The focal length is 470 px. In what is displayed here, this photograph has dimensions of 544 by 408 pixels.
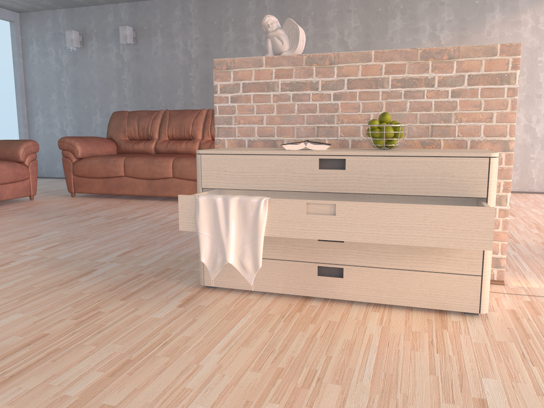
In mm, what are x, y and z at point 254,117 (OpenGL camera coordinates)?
(-87, 434, -2371)

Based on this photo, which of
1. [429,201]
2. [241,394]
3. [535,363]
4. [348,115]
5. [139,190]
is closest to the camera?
[241,394]

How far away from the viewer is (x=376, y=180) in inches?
70.4

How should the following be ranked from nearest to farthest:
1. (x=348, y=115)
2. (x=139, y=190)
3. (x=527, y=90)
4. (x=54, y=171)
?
(x=348, y=115), (x=139, y=190), (x=527, y=90), (x=54, y=171)

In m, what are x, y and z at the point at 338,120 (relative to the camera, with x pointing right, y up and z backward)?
(0.32, 0.40, -2.25)

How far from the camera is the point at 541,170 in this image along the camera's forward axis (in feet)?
17.3

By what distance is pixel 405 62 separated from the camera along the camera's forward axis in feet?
6.97

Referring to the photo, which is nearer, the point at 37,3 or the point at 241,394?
the point at 241,394

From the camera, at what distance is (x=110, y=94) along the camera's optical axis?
6.78 metres

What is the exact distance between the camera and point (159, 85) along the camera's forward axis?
21.4 ft

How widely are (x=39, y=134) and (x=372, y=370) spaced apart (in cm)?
721

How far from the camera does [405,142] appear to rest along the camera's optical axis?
2172 mm

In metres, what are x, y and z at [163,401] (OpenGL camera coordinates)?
(-0.28, -0.51, -1.21)

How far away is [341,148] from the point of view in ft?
7.14

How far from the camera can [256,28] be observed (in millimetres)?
6006

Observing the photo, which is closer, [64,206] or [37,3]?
[64,206]

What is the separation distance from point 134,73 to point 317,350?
599 cm

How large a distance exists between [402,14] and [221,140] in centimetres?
398

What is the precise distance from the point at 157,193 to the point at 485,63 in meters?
3.49

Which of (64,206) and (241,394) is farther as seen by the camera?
(64,206)

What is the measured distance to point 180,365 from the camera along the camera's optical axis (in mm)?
1403

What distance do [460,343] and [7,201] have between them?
4733 mm

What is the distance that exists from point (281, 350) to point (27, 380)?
74cm
